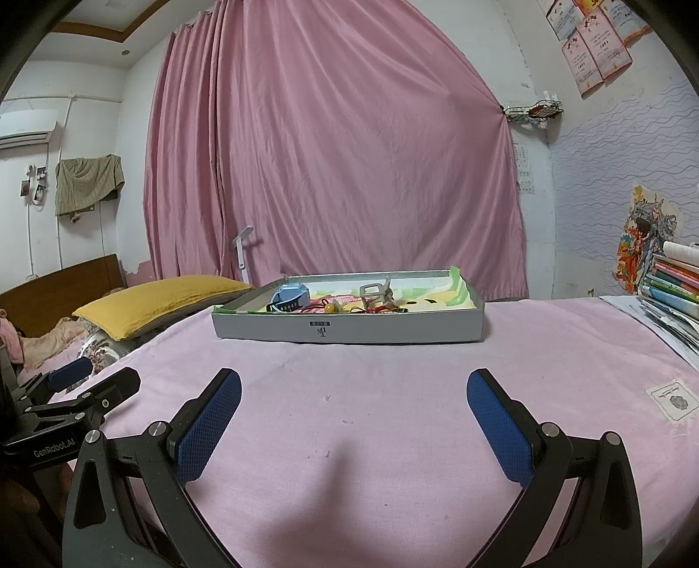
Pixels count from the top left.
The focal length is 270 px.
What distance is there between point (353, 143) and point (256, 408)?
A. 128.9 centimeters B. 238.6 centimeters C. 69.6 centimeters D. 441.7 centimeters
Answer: A
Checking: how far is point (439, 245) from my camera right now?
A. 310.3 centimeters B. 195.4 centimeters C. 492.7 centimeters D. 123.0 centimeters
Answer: D
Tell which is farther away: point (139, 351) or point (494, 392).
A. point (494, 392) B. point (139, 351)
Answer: B
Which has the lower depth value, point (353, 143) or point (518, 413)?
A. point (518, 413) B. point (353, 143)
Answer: A
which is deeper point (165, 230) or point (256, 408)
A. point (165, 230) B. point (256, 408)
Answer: A
